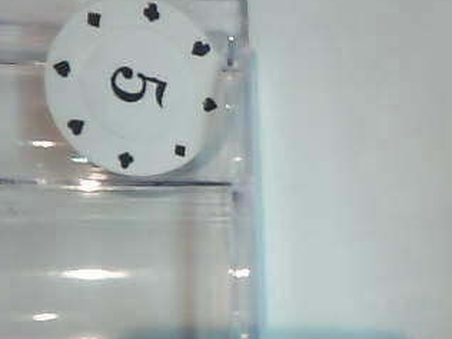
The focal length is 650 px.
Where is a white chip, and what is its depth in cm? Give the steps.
Position in the image: (133, 69)
Edges: (46, 86), (215, 86)
Size in the image = 215 - 46 = 169 px
True size ≈ 3.7 cm
Depth = focal length * true size / size in the image = 650 * 3.7 / 169 = 14.2 cm
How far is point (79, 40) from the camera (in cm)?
14.3
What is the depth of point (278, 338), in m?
0.15
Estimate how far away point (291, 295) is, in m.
0.15
